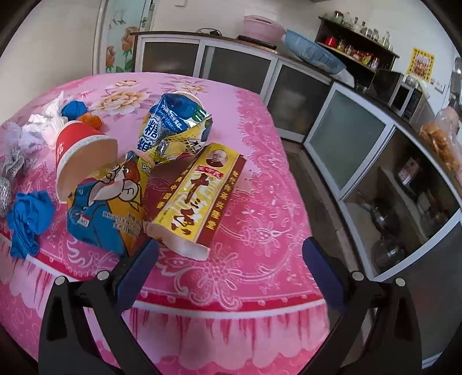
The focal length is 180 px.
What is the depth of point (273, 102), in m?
1.152
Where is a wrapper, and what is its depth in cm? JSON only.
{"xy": [188, 214], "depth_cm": 13.0}
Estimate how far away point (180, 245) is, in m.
0.126
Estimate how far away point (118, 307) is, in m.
0.051
